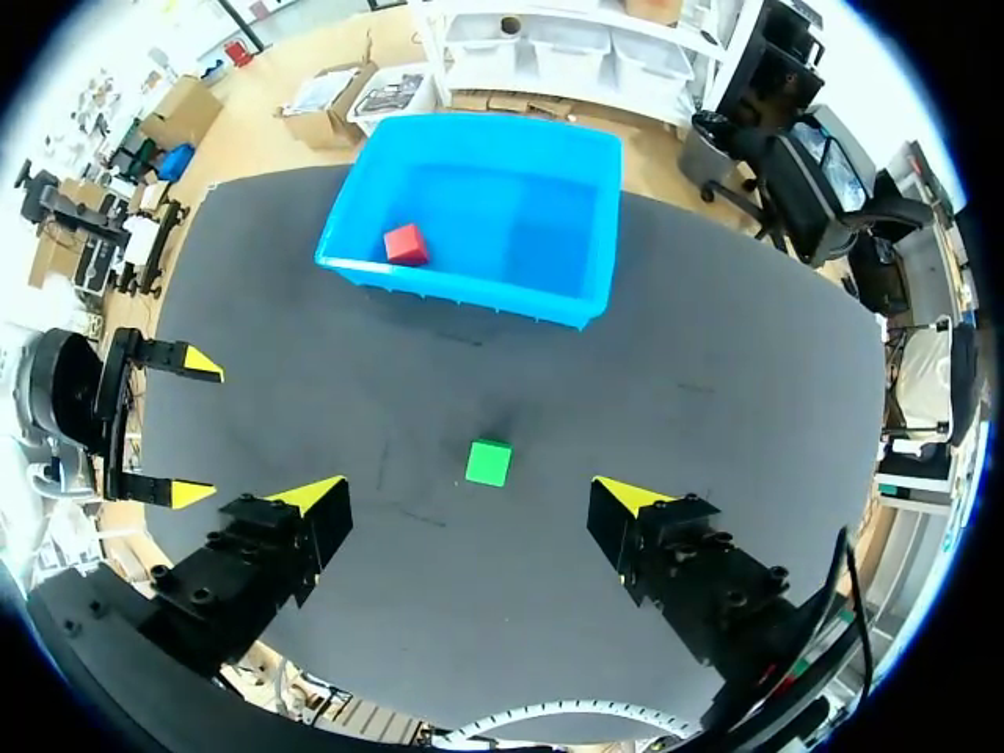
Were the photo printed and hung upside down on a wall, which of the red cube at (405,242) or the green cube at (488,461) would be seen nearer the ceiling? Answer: The green cube.
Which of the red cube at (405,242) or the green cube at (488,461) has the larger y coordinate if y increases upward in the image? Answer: The red cube.
